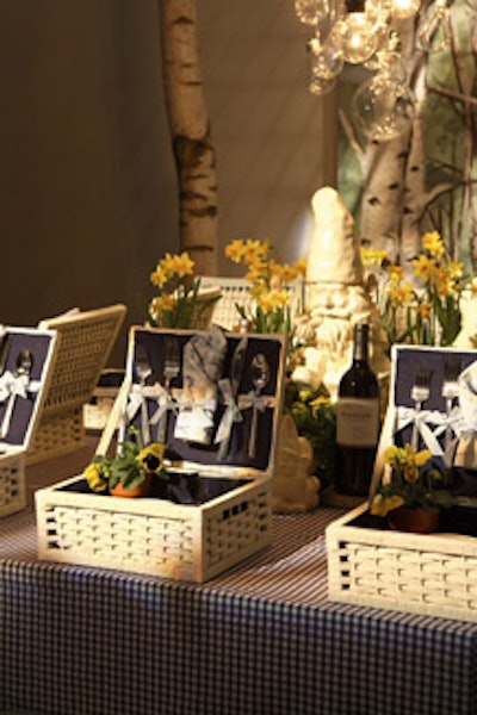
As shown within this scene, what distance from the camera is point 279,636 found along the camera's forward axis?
7.02ft

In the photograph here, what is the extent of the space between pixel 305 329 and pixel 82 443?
687 millimetres

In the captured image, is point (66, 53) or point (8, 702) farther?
point (66, 53)

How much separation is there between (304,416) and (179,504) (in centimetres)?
58

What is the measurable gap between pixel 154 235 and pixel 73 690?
5403 millimetres

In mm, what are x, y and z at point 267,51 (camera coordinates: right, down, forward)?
(155, -1627, 7188)

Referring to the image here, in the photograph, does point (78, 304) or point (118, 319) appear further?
point (78, 304)

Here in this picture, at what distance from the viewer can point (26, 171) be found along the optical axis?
6488 mm

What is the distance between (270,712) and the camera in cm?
217

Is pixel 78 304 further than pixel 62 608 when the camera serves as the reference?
Yes

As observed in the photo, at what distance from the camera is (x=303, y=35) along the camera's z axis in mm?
7102

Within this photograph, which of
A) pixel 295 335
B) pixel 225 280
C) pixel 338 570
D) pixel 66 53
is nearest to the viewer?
pixel 338 570

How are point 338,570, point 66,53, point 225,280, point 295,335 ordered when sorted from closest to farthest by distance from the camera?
point 338,570
point 295,335
point 225,280
point 66,53

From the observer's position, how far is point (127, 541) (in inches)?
91.2

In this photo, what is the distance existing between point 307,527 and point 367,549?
19.7 inches

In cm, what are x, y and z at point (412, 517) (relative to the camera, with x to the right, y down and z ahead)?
(28, 26, 219)

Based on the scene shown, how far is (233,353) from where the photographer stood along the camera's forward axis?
8.64 ft

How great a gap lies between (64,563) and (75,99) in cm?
477

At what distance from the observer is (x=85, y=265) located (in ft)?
22.8

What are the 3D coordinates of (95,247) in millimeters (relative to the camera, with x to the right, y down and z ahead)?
(-744, -576, 7055)

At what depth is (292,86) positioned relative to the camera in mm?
7125

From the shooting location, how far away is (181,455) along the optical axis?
2.62m

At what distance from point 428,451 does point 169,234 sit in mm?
5434
